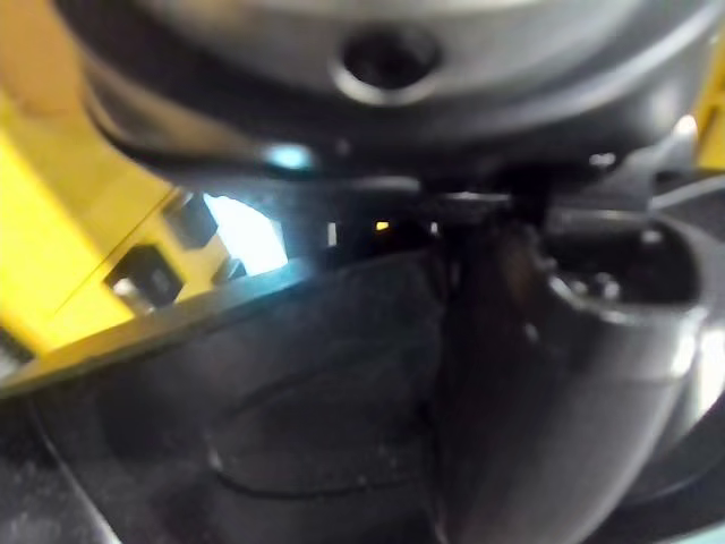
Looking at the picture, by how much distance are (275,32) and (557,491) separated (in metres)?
0.07

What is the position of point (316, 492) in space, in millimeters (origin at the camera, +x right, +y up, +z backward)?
(-22, -70, -119)

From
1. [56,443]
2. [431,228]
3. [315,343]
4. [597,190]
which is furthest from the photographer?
[56,443]

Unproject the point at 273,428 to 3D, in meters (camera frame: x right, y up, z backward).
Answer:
(-0.037, -0.046, -0.116)

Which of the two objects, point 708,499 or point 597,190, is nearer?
point 597,190

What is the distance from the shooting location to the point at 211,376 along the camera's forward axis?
11.4 centimetres

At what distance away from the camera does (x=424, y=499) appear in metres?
0.11

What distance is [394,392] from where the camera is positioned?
0.11 meters

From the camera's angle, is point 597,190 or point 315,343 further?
point 315,343

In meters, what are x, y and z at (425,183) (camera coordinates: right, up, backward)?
(0.009, 0.021, -0.063)

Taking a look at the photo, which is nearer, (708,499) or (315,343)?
(315,343)

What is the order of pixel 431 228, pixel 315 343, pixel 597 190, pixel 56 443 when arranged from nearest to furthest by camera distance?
pixel 597 190, pixel 431 228, pixel 315 343, pixel 56 443

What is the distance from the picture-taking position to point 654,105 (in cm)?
3.9

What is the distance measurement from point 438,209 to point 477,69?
1.24 inches

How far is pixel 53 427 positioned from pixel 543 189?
7.92 inches

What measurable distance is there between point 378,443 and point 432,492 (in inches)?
0.89

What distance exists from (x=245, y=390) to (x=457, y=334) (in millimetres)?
81

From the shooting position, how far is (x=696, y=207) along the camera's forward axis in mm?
84

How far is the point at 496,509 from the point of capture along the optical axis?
62 mm

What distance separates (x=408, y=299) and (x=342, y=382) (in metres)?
0.04

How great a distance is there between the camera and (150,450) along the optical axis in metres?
0.13

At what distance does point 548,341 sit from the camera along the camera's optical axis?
46mm

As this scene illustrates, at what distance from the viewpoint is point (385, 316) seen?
97 mm
